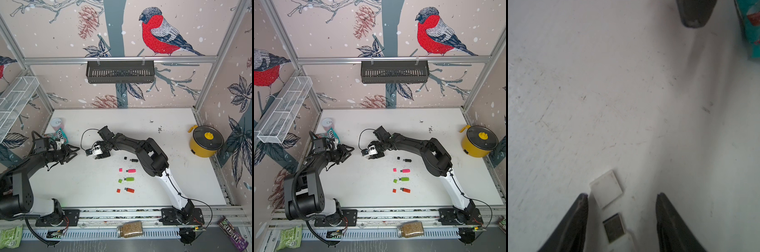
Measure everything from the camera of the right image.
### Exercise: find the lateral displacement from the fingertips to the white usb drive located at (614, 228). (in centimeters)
Left: 0.5 centimeters

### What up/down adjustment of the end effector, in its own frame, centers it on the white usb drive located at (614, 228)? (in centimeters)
Down: 2.1 centimeters

